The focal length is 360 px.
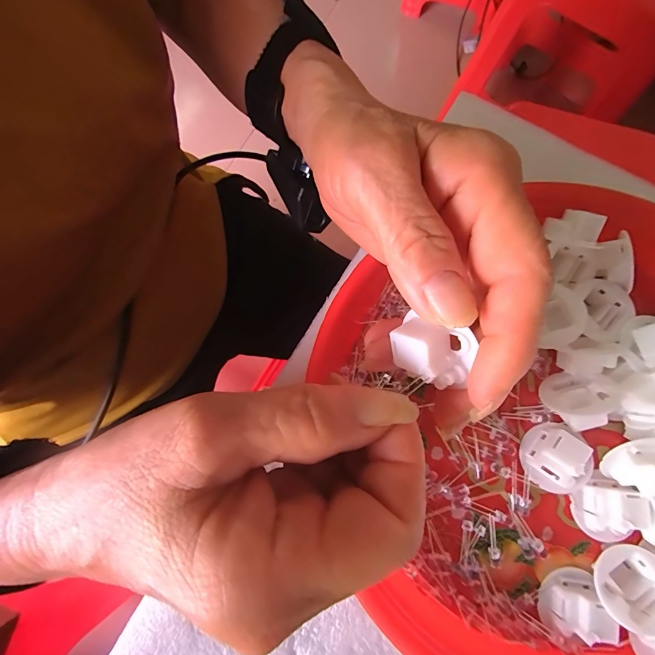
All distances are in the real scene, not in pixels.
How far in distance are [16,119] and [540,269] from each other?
0.750 feet

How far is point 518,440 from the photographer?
0.18m

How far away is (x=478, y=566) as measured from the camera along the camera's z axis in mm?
173

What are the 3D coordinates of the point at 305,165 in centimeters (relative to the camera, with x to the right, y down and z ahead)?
(-1.4, -10.0, 22.3)

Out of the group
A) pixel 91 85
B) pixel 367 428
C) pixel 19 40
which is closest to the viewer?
pixel 367 428

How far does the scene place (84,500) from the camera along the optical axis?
0.10 m

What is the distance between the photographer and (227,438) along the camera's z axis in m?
0.10

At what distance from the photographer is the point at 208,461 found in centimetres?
9.4

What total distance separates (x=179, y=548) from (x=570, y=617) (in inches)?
7.14

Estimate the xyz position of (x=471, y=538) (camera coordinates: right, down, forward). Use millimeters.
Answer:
(70, 102, 175)

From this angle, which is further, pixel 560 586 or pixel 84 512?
pixel 560 586

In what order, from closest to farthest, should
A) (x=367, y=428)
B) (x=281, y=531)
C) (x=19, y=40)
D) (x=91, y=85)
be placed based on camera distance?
(x=281, y=531)
(x=367, y=428)
(x=19, y=40)
(x=91, y=85)

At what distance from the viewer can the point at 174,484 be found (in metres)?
0.09

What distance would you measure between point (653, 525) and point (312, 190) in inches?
9.69

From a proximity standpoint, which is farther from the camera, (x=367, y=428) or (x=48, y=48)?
(x=48, y=48)

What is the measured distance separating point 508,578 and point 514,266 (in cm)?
15.9

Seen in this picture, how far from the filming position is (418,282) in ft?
0.37

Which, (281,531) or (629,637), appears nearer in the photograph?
(281,531)

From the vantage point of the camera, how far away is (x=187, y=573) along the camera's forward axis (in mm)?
85

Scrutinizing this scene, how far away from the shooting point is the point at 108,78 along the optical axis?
0.636 feet

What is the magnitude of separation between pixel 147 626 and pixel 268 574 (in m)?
0.15

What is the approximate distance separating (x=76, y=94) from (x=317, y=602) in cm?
24.3

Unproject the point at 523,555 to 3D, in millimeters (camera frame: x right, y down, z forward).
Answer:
(95, 110, 175)
